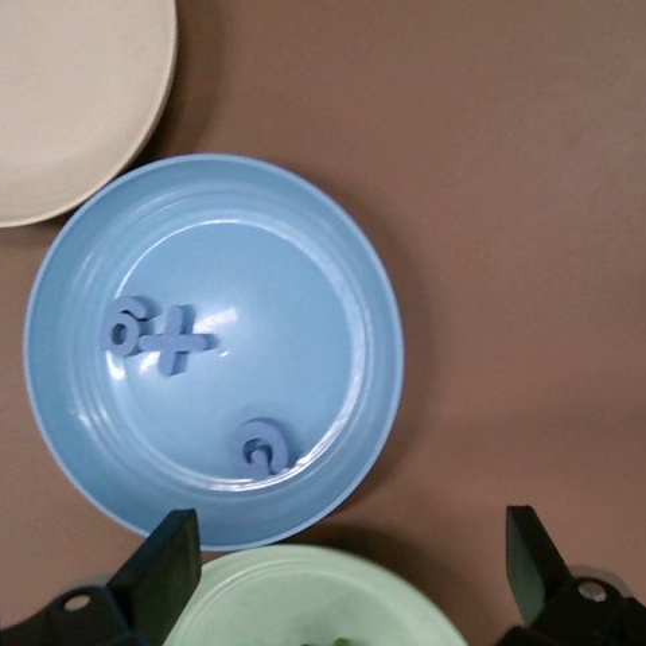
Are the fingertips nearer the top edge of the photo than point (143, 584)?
yes
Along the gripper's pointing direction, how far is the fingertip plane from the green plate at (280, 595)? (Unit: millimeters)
105mm
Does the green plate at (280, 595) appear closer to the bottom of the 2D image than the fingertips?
yes
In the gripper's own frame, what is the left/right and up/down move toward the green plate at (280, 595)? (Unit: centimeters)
4.7cm to the left / 9.9cm down
